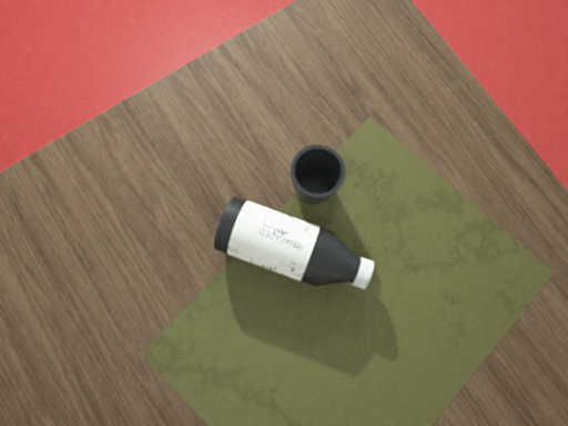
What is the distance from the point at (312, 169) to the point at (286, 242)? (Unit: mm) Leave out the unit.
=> 106
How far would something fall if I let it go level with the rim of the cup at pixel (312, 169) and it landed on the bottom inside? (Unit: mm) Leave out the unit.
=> 60
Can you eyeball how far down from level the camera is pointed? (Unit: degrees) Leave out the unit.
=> 78
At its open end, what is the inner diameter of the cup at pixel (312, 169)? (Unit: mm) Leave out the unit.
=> 47
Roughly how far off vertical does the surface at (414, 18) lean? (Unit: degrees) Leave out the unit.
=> 90
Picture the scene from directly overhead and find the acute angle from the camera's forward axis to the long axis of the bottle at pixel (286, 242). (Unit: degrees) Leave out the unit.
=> 72
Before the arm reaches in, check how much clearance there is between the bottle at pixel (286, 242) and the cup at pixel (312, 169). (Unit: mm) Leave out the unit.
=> 22
